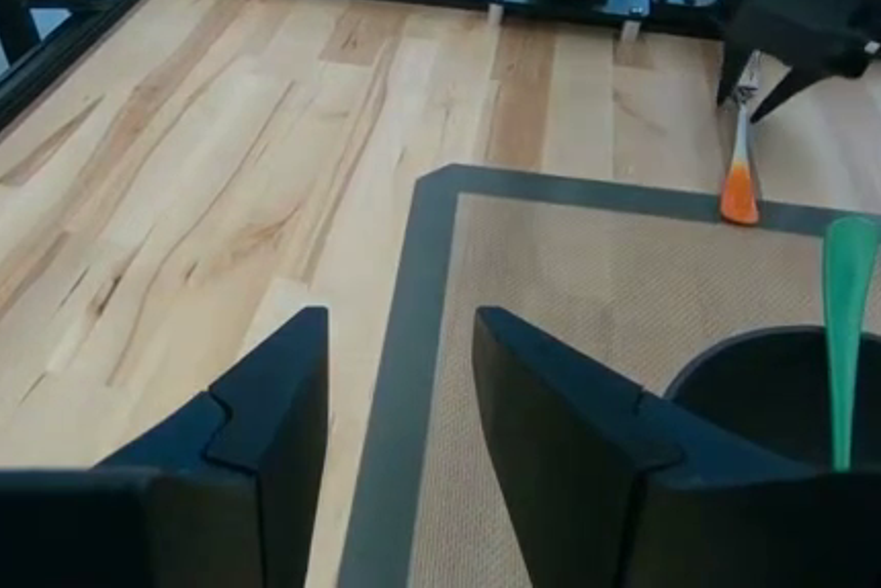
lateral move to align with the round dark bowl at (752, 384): Right by 5.4 inches.
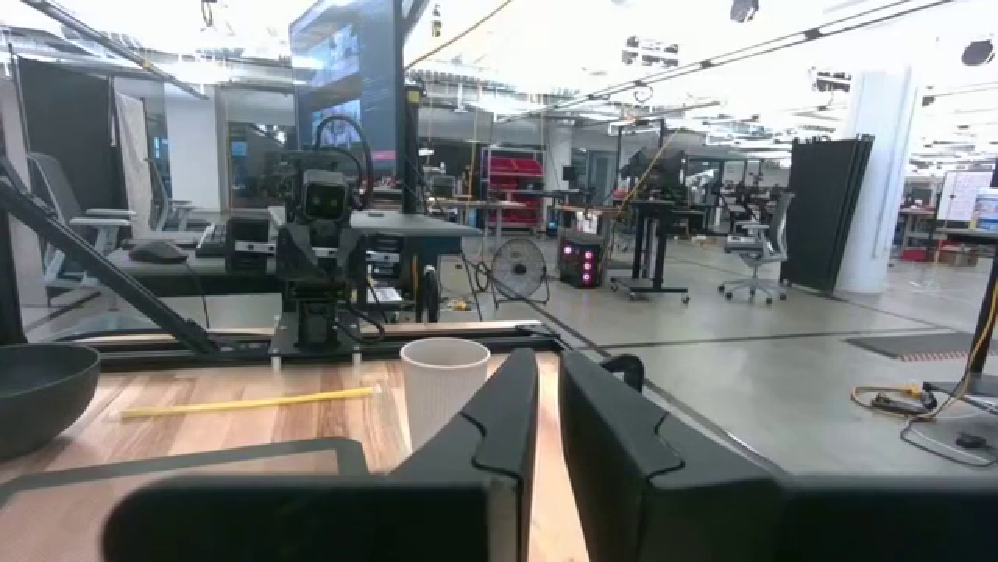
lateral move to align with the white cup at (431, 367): Left by 2.7 inches.
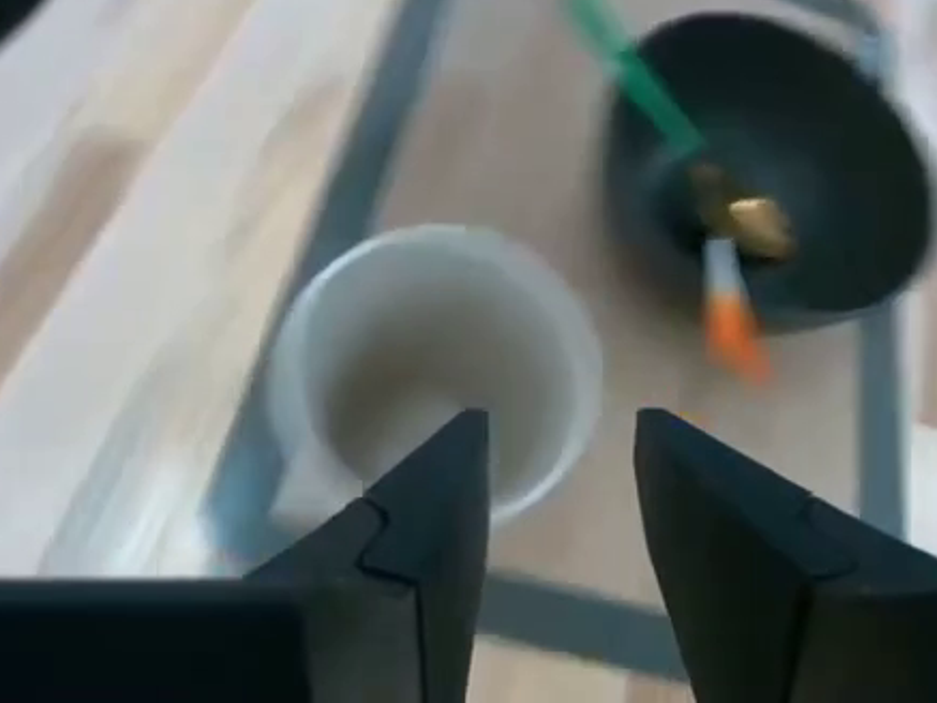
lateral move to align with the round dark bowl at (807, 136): Right by 5.5 inches.
